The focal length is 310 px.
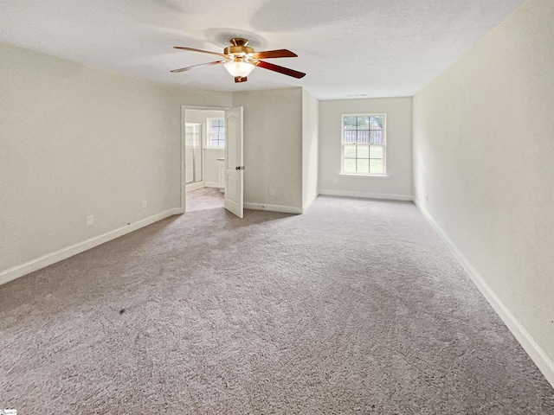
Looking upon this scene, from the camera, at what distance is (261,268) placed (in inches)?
131

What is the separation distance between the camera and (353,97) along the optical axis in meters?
6.88

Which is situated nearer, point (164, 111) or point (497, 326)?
point (497, 326)

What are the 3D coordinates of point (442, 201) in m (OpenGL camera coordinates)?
(2.37, 0.09, -4.39)

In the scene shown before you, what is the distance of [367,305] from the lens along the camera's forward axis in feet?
8.43

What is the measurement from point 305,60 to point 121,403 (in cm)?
366

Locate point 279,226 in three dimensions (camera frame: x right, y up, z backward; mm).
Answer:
(35, -303, -5000)

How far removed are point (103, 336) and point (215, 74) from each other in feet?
11.7

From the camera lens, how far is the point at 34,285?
116 inches

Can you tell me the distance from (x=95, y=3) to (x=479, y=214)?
3624 mm

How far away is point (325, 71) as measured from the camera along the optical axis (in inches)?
167

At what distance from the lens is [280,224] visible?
16.8 feet

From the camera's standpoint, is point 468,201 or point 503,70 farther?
point 468,201

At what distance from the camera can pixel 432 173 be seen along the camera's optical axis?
5.09 metres

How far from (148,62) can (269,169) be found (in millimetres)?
2864

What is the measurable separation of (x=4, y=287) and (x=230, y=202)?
3581mm

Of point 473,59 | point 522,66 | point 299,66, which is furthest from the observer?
point 299,66

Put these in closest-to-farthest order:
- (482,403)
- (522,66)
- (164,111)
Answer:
1. (482,403)
2. (522,66)
3. (164,111)

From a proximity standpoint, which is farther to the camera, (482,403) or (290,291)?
(290,291)

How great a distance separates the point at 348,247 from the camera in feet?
13.2

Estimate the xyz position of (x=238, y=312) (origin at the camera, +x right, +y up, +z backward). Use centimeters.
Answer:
(-31, -84, -247)

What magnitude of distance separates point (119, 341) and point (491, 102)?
350cm

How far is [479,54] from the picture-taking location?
2951 mm
